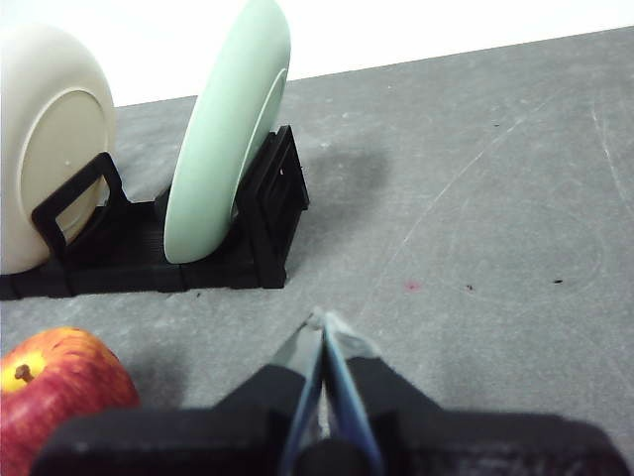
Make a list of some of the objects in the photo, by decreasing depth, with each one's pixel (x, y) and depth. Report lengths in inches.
- black dish rack: [120, 249]; 16.0 in
- cream plate: [57, 109]; 12.9 in
- light green plate: [230, 121]; 9.7 in
- red apple: [54, 376]; 8.1 in

